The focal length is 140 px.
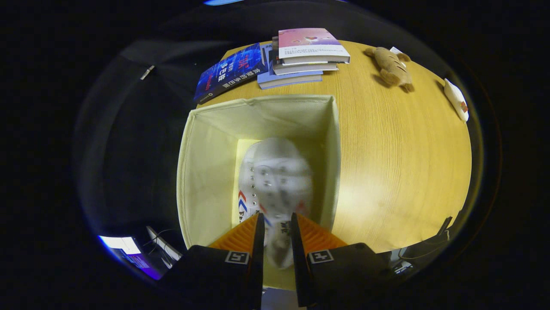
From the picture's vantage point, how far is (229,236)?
9.0cm

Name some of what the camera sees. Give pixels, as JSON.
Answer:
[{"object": "white shoe", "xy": [275, 176]}, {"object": "wooden tabletop", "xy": [400, 172]}, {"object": "dark blue book", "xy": [230, 70]}, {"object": "brown plush toy", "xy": [392, 66]}, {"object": "open storage box", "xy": [206, 172]}]

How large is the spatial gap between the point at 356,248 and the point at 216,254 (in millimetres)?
84

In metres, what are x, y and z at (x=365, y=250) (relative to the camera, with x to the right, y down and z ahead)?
(0.053, 0.064, 0.051)

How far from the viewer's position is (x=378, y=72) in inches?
6.98

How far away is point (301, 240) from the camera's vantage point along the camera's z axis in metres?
0.084

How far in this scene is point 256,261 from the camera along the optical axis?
0.061m

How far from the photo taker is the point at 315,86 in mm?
222

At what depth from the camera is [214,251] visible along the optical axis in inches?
2.38

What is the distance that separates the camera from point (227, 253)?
60 millimetres

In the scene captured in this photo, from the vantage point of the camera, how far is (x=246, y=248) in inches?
2.94

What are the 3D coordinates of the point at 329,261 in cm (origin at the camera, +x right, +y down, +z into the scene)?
(2.9, 6.6, 5.0)
